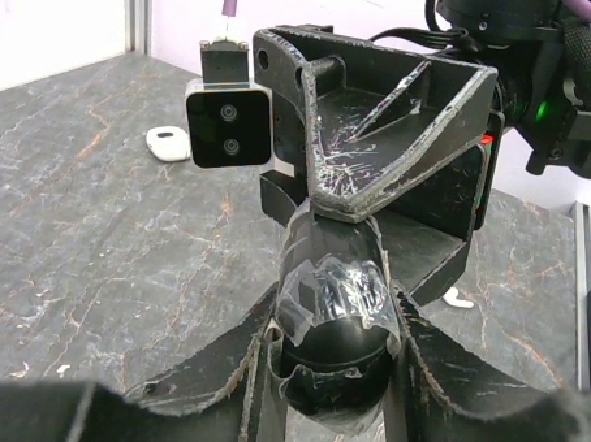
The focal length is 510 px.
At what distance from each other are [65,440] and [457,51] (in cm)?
23.1

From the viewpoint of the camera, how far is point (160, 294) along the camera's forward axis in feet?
1.386

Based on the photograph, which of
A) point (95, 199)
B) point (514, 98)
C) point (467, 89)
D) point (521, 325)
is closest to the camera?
point (467, 89)

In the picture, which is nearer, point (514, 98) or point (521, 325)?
point (514, 98)

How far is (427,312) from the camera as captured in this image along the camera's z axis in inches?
17.88

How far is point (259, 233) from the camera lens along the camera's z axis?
0.508 meters

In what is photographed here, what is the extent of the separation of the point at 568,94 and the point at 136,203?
401 mm

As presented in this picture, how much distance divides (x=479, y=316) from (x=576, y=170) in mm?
238

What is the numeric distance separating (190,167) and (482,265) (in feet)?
1.106

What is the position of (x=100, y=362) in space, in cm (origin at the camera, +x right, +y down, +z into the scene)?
(-13.4, 9.8, 36.3)

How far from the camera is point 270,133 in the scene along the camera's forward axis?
26.2 centimetres

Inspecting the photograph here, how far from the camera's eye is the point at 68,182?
0.521 metres

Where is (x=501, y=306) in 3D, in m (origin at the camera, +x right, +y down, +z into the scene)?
(0.201, 0.083, 0.479)

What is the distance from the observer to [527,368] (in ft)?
1.375

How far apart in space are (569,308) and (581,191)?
0.836 feet

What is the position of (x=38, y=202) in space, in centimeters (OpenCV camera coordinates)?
(-23.4, -1.7, 48.9)

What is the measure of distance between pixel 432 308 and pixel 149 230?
27.1 cm

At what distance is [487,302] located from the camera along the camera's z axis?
1.579 ft

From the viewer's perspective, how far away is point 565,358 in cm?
43.7

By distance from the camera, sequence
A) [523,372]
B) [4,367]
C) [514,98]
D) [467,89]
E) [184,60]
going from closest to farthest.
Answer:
[467,89] < [514,98] < [4,367] < [523,372] < [184,60]

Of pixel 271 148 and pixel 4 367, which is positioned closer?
pixel 271 148

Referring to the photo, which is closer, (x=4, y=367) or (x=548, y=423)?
(x=548, y=423)

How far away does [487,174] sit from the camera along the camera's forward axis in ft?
0.622
